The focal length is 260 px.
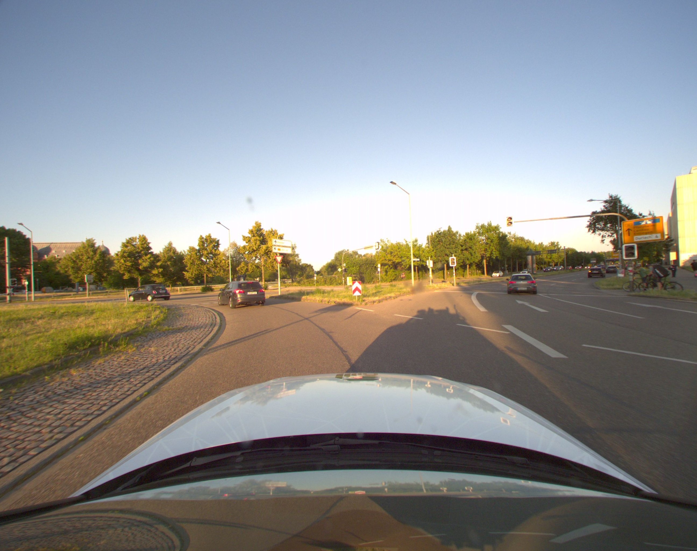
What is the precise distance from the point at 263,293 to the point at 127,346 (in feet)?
27.4

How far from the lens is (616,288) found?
19.9m

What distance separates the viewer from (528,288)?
16707mm

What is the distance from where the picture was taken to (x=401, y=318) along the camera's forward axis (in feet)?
29.6

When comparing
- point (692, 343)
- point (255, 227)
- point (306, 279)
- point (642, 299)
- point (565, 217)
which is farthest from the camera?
point (306, 279)

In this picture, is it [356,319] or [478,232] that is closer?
[356,319]

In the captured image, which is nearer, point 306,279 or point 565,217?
point 565,217

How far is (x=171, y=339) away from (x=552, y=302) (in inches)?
593

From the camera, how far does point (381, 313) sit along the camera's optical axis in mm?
10527

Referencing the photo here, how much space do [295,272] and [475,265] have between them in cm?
5056

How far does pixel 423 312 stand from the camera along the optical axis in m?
10.4

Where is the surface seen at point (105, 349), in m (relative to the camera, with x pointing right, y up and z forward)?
(-5.22, -1.56, 5.49)

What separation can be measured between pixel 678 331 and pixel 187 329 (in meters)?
12.7

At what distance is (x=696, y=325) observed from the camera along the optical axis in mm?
6805

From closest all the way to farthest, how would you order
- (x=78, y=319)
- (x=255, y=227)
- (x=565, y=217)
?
(x=78, y=319)
(x=565, y=217)
(x=255, y=227)

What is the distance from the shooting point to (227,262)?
41.4 metres

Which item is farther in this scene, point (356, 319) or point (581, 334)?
point (356, 319)

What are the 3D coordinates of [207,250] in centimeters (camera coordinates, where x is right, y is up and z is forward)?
(-2317, 375, 4148)

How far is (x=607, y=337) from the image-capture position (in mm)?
5825

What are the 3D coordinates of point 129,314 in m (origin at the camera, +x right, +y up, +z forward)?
(-8.92, -1.59, 10.38)

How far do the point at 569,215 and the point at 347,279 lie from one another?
33.9m

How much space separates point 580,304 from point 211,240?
147ft

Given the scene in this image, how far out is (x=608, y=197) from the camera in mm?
35277
